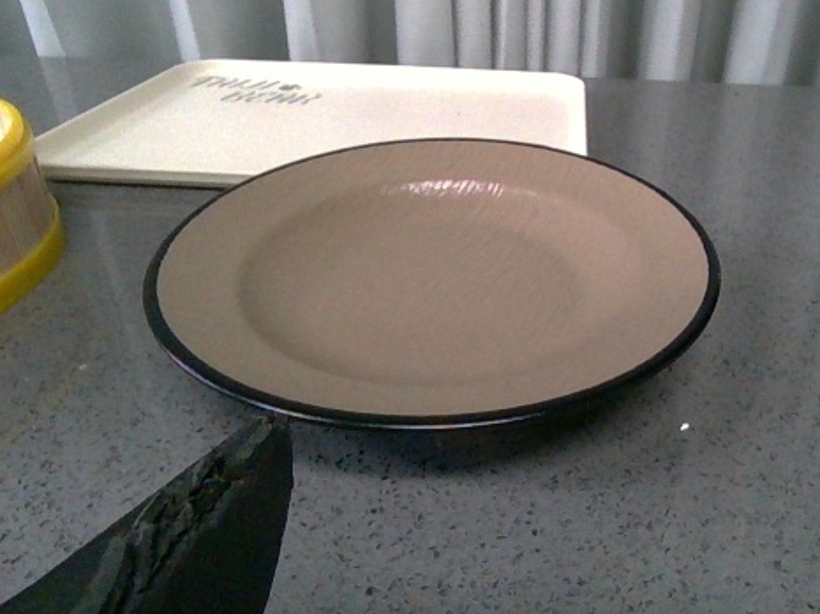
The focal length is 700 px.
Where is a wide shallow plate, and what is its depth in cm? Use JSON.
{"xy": [432, 281], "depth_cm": 32.8}
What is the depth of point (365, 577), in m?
0.210
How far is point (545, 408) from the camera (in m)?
0.206
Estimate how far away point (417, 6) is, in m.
0.684
